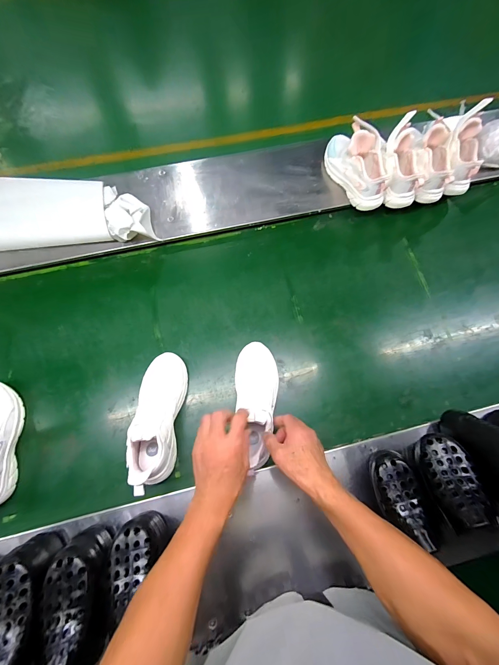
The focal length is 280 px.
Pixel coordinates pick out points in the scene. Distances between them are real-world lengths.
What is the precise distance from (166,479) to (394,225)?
34.20 inches

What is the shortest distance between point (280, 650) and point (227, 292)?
588 mm

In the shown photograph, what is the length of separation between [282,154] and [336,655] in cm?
98.8

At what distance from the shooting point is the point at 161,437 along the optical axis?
510 mm

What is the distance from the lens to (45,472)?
57.9 centimetres

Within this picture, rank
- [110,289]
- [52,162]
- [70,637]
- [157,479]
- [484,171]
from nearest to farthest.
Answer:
[70,637]
[157,479]
[110,289]
[484,171]
[52,162]

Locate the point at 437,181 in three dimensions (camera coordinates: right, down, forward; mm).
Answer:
(488, -391, 731)

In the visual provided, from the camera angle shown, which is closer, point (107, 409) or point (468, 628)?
point (468, 628)

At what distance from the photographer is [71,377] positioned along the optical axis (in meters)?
0.625

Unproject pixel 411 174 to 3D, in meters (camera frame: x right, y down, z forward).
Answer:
(0.419, -0.410, 0.730)

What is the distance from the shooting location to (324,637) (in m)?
0.285

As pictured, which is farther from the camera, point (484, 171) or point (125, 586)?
point (484, 171)

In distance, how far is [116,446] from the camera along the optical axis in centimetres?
59.7

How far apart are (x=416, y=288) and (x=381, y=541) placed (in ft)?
1.945

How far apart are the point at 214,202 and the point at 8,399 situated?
656 millimetres

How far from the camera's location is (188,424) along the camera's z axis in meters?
0.607

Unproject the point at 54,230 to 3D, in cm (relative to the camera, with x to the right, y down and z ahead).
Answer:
(-46.8, -24.5, 67.6)

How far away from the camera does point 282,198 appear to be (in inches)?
29.59

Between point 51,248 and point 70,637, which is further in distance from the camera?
point 51,248

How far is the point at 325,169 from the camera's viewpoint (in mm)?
799

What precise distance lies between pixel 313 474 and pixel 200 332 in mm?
393

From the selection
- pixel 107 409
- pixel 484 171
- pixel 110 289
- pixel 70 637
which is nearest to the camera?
pixel 70 637

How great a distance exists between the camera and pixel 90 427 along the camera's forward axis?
601mm
